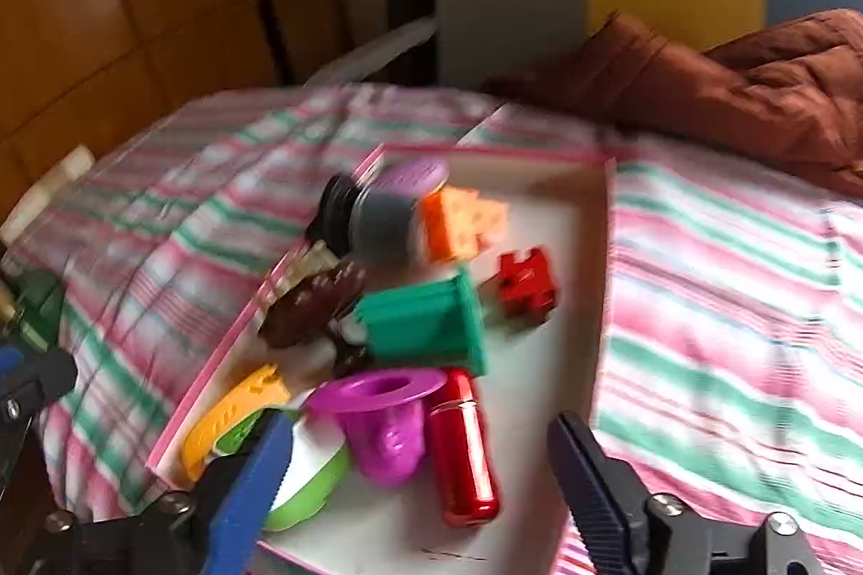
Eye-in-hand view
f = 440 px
- the bed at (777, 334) vs the red cylinder farther: The bed
- the red cylinder width estimate: 0.024 meters
- Euclidean distance the bed to the red cylinder at (464, 448): 0.207 meters
